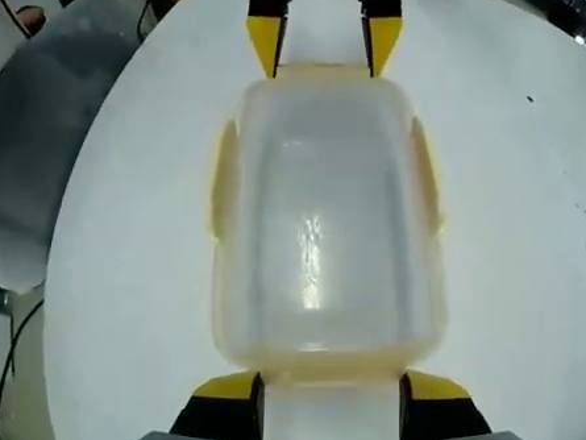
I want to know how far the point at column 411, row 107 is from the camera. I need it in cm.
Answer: Approximately 24.4 cm
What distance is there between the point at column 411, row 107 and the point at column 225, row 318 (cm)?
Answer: Approximately 25.2 cm
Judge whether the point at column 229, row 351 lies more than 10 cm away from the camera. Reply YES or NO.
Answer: YES
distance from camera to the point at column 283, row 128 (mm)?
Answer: Approximately 229 mm
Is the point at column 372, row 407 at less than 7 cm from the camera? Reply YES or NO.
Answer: NO
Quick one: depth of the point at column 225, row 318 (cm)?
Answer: Approximately 18.6 cm
